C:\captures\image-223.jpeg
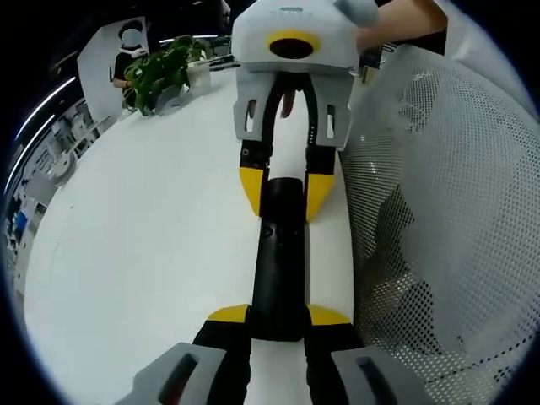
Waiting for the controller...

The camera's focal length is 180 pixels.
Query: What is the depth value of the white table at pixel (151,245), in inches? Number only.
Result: 6.2
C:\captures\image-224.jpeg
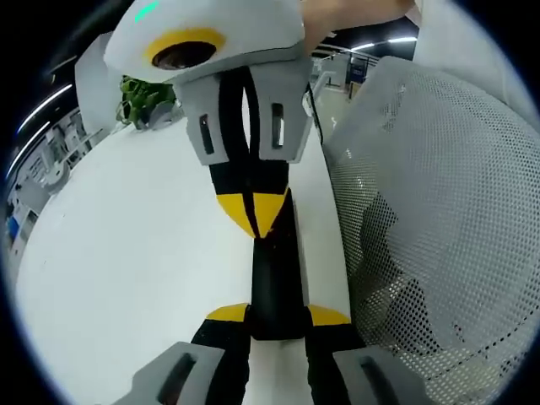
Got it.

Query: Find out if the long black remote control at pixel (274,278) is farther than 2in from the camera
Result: Yes.
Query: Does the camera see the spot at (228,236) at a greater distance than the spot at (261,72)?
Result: Yes.
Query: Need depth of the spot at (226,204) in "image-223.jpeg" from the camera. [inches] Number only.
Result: 7.3
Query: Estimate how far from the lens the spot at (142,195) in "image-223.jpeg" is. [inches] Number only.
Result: 8.0
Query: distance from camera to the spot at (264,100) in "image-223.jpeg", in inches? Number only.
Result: 4.5
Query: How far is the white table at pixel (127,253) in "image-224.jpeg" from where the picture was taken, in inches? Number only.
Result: 5.9
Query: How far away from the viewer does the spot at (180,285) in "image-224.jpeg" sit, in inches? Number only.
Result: 5.3
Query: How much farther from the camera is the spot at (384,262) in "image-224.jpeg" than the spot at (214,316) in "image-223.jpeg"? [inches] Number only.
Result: 2.4
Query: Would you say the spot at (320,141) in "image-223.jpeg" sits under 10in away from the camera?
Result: Yes.
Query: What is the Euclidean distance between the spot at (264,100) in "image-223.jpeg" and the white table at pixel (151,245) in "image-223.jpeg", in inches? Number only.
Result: 7.1
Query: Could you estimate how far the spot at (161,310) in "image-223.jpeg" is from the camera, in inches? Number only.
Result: 4.7
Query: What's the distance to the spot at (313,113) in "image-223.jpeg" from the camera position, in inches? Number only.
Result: 4.7
